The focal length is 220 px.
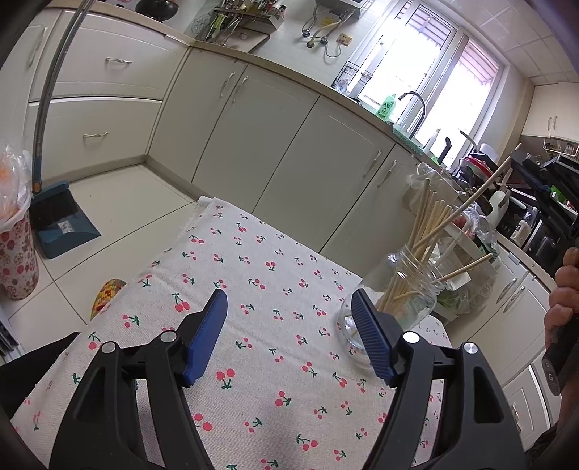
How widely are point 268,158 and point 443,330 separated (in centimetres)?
90.3

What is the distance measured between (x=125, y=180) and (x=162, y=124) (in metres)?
0.364

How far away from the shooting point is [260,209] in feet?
3.448

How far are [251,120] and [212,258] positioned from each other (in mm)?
859

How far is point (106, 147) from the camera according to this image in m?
0.735

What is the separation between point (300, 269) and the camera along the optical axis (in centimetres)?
29.7

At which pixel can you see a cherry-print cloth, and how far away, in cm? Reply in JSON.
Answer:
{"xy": [261, 289], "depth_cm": 22.7}

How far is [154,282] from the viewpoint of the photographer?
0.158 m

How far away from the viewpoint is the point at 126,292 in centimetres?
13.6

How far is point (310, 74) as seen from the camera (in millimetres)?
1192

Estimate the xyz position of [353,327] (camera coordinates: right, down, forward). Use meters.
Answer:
(0.075, 0.106, 0.235)

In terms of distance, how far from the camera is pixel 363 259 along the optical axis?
1.017 meters

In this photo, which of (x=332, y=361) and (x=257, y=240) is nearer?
(x=332, y=361)

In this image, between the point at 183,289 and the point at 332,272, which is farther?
the point at 332,272

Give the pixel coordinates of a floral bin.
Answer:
[16,260]

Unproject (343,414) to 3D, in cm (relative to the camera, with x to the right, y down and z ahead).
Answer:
(4.8, 15.5, 14.2)

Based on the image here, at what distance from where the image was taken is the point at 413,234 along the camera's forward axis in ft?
0.681

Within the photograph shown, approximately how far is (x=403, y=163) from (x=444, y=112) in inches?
37.97

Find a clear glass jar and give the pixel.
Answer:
(405, 307)

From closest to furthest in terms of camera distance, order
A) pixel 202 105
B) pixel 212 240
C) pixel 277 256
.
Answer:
pixel 212 240, pixel 277 256, pixel 202 105
